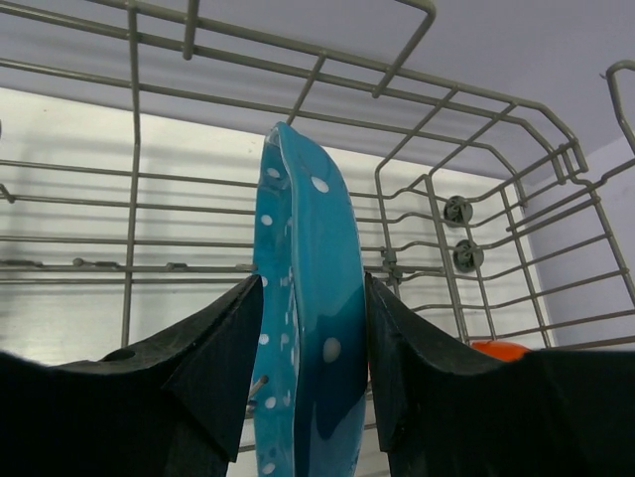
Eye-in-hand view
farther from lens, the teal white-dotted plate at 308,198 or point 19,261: point 19,261
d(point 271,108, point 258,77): 4.6 cm
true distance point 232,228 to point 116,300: 10.9 cm
